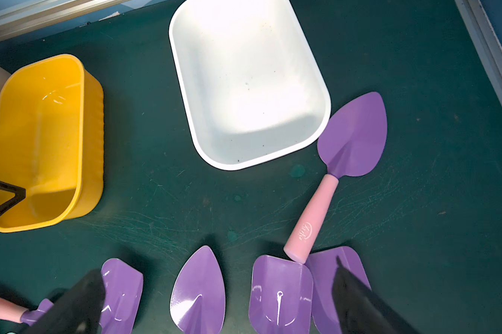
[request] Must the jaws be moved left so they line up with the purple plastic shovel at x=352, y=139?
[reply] no
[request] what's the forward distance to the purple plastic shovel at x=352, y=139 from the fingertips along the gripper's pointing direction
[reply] I'd say 0.226 meters.
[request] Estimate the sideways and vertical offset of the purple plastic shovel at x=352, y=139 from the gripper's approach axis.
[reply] The gripper should go 0.172 meters to the right and 0.047 meters down.
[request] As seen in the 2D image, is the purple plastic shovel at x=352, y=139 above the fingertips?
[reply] Yes.
